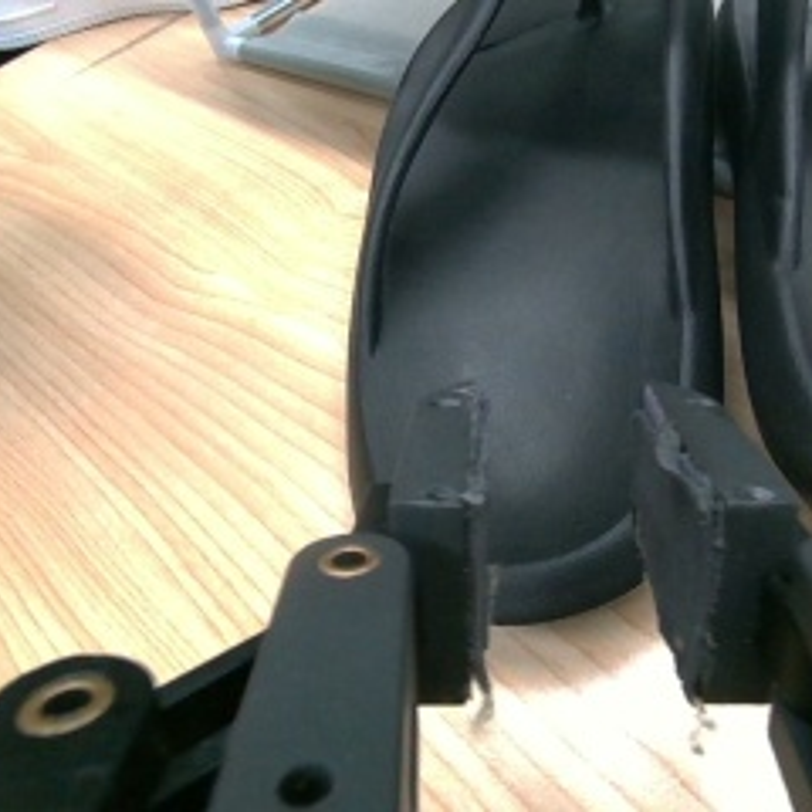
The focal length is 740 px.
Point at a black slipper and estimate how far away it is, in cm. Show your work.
Pixel: (536, 292)
Edges: (356, 311), (715, 311)
Size in pixels = 715 − 356 = 359 px
Real size ≈ 9.1 cm
Distance from the camera = focal length × real size / size in pixels = 740 × 9.1 / 359 = 18.8 cm
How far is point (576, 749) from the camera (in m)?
0.147
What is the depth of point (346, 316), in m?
0.243
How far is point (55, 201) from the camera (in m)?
0.330
